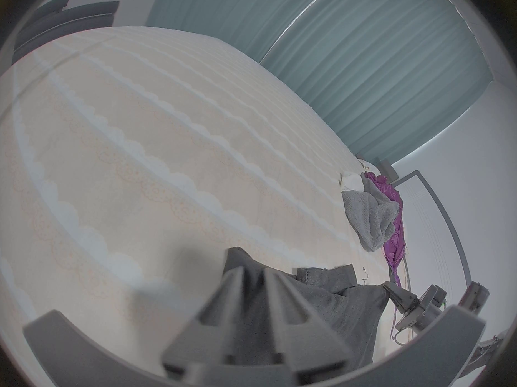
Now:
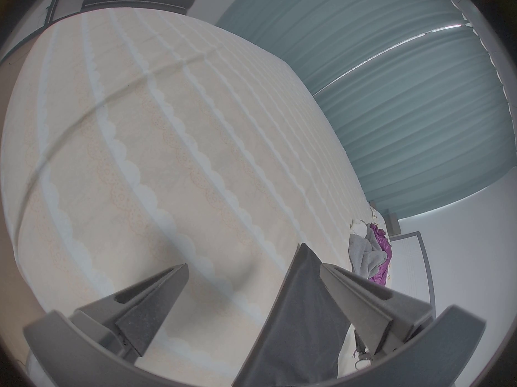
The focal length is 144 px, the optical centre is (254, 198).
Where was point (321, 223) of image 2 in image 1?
[280, 187]
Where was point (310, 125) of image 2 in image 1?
[248, 78]
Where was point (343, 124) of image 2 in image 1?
[302, 81]
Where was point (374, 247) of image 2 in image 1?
[379, 200]
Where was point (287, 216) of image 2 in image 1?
[177, 191]
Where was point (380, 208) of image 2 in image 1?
[369, 158]
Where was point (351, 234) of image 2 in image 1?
[344, 192]
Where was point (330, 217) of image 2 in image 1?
[300, 175]
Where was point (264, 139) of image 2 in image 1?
[140, 94]
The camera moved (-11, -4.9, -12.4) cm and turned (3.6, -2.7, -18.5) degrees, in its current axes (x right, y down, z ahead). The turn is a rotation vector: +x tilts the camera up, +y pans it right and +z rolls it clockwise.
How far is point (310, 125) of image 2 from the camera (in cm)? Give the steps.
In image 1: (248, 78)
Lens distortion: too large to triangulate
Estimated depth: about 52.5 cm
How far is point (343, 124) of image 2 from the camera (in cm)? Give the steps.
In image 1: (302, 81)
Lens distortion: too large to triangulate
Estimated depth: about 117.3 cm
